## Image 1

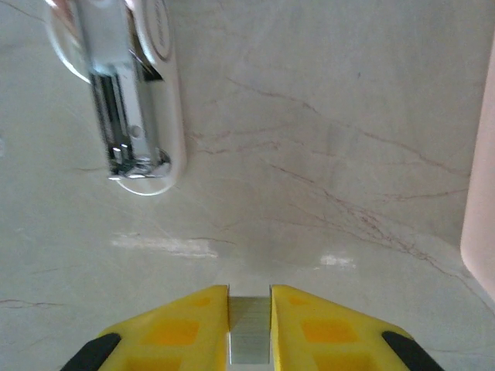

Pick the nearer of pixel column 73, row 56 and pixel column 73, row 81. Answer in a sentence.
It looks like pixel column 73, row 56 is nearer.
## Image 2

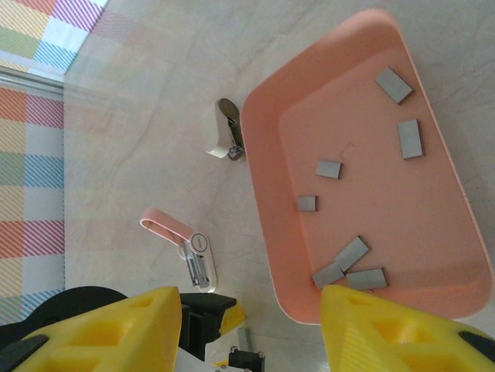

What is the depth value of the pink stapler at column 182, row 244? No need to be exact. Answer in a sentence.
The camera is 0.34 m from the pink stapler at column 182, row 244.
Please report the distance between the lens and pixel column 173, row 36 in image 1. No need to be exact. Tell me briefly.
0.10 m, roughly.
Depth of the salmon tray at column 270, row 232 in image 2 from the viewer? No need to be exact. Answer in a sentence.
It's about 0.24 m away.
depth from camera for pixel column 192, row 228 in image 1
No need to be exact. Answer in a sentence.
The camera is 0.12 m from pixel column 192, row 228 in image 1.
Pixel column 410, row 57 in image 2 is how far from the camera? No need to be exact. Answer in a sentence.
The camera is 0.17 m from pixel column 410, row 57 in image 2.
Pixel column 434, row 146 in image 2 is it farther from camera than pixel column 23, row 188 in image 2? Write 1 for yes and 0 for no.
0
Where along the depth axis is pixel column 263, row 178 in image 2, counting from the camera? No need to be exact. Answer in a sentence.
It's about 0.25 m away.
